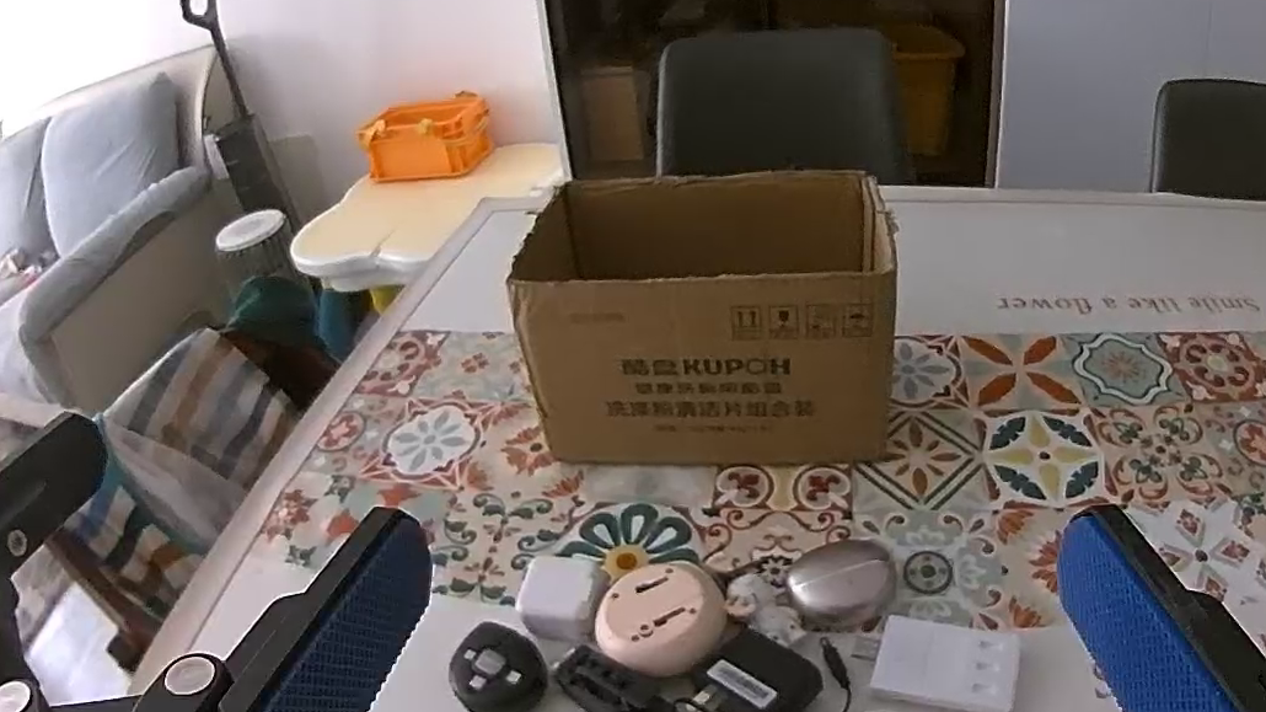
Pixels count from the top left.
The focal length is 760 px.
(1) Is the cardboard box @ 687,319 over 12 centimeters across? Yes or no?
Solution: yes
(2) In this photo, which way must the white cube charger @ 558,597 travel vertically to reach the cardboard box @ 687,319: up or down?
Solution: up
